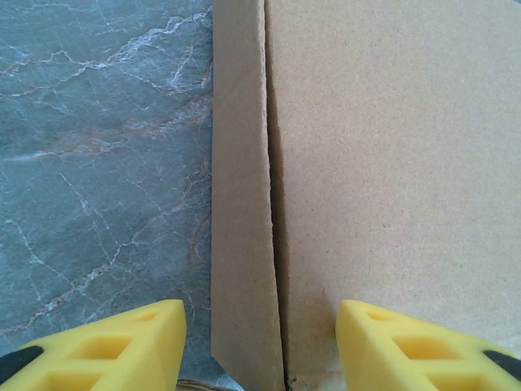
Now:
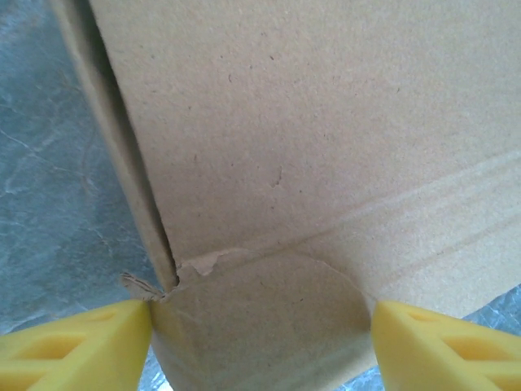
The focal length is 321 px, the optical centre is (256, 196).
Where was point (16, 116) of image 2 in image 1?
[160, 183]
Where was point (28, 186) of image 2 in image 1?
[149, 242]
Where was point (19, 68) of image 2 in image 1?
[175, 149]
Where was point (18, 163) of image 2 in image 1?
[148, 221]
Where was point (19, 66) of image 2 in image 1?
[176, 148]
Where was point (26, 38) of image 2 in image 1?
[187, 130]
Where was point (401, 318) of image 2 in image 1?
on the gripper
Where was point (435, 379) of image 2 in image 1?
on the gripper
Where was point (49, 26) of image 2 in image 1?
[205, 125]
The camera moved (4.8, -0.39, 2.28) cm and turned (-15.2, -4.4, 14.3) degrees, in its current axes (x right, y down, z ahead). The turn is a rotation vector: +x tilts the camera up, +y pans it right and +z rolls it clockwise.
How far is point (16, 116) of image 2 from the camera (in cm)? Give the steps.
Match in image 1: (160, 183)
Lens distortion: small
With the camera's turn undone = (160, 183) rotated by (15.2, 4.4, -14.3) degrees = (172, 119)
Disparity in x = 172 - 16 = 156 px
Pixels from centre = 172 - 256 = -84 px
Depth = (focal length * move right - pixels from centre * move ahead) / disparity = (321 * 4.8 - (-84) * 2.28) / 156 = (1540.8 - (-191.52)) / 156 = 1732.32 / 156 = 11.1 cm
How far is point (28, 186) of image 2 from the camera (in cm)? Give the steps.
Match in image 1: (149, 242)
Lens distortion: small
With the camera's turn undone = (149, 242) rotated by (15.2, 4.4, -14.3) degrees = (180, 178)
Disparity in x = 180 - 28 = 152 px
Pixels from centre = 180 - 256 = -76 px
Depth = (focal length * move right - pixels from centre * move ahead) / disparity = (321 * 4.8 - (-76) * 2.28) / 152 = (1540.8 - (-173.28)) / 152 = 1714.08 / 152 = 11.3 cm
